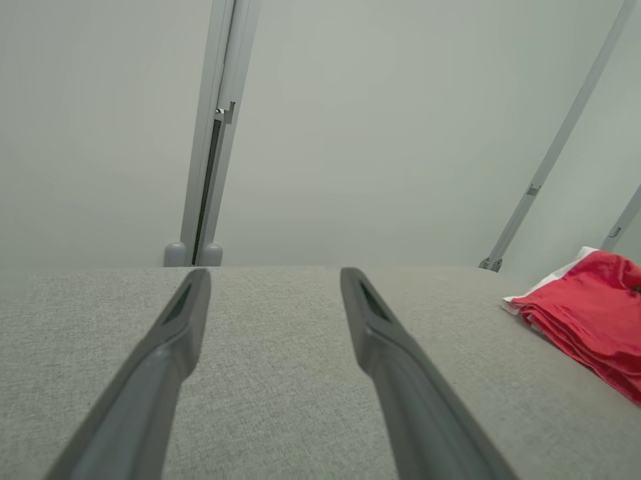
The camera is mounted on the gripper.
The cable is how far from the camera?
can't see any cable
